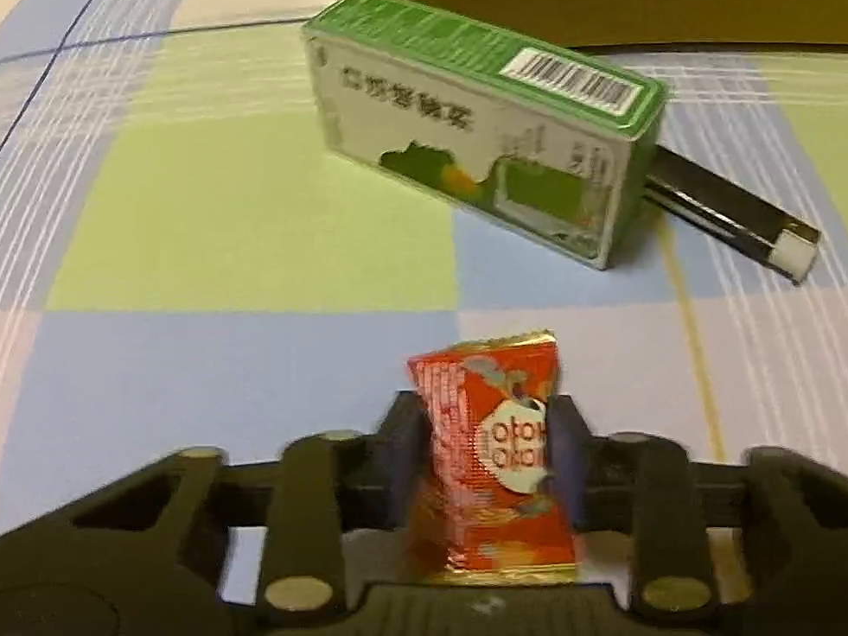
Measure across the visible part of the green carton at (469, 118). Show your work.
Physical span ≈ 5.8 cm
Edge pixels: (443, 195), (501, 28)
Span in pixels = √((501 - 443)² + (195 - 28)²) = 177 px
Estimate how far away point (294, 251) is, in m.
0.208
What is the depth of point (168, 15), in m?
0.300
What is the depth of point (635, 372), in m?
0.183
